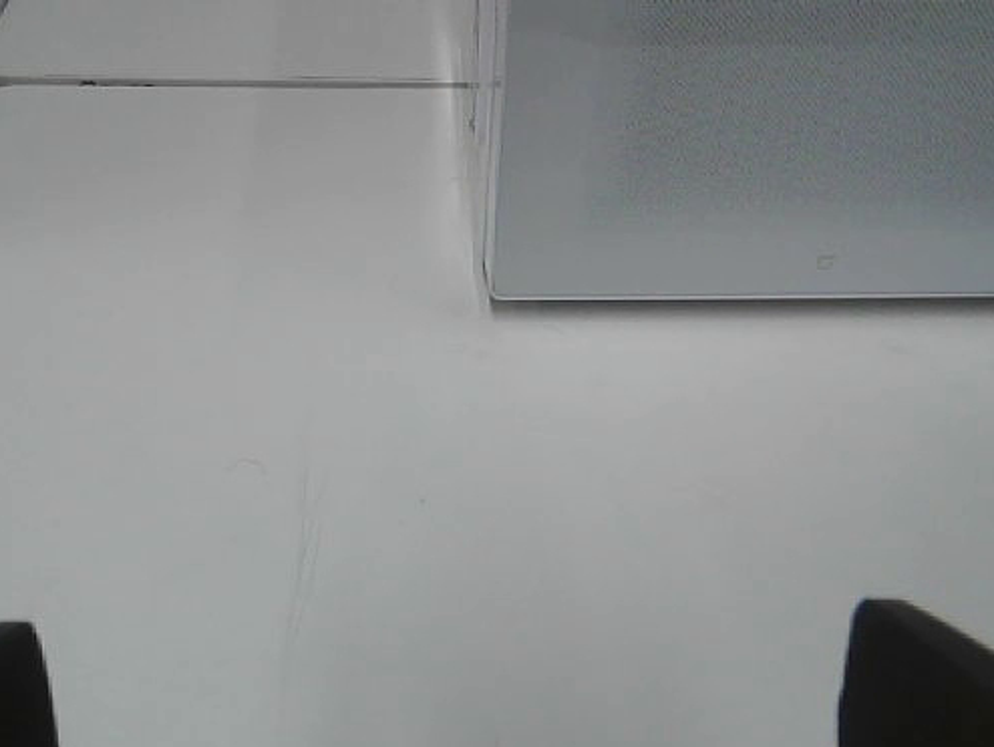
1. quick check: the microwave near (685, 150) left or right of the tool tip
I'd say right.
2. on the wrist cam picture how far up or down is the microwave from where the fingers aim
Move 1.3 in up.
3. How far is the microwave beyond where the jaws currently end, along the gripper axis?
I'd say 15.3 in.
